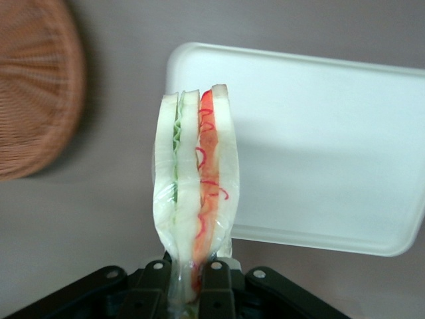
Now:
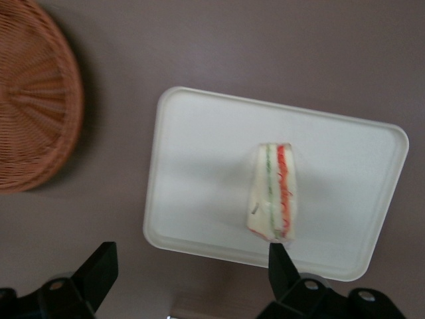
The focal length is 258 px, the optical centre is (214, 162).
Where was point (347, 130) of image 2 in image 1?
[391, 84]
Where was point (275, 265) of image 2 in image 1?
on the gripper
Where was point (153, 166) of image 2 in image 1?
hidden
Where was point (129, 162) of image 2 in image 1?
[139, 137]
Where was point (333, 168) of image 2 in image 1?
[374, 130]
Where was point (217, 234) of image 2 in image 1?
[242, 213]
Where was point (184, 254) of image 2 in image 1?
hidden
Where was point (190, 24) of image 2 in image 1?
out of view
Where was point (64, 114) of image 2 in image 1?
[59, 85]
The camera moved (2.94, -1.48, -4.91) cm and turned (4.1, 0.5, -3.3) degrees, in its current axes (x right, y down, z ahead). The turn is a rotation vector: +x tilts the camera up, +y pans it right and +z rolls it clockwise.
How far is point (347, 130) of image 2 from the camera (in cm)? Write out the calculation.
Same point in image 1: (391, 84)
Lens distortion: small
Corrected for the turn = (391, 84) rotated by (-4.1, -0.5, 3.3) degrees = (388, 114)
Shift in x = 388 - 347 = 41 px
Pixels from centre = 388 - 214 = 174 px
Depth = (focal length * move right - pixels from centre * move ahead) / shift = (258 * 2.94 - 174 * (-4.91)) / 41 = (758.52 - (-854.34)) / 41 = 1612.86 / 41 = 39.3 cm
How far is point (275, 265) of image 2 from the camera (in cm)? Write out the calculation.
Same point in image 1: it moves with the camera, so can't triangulate
Estimated depth ~ 13.0 cm
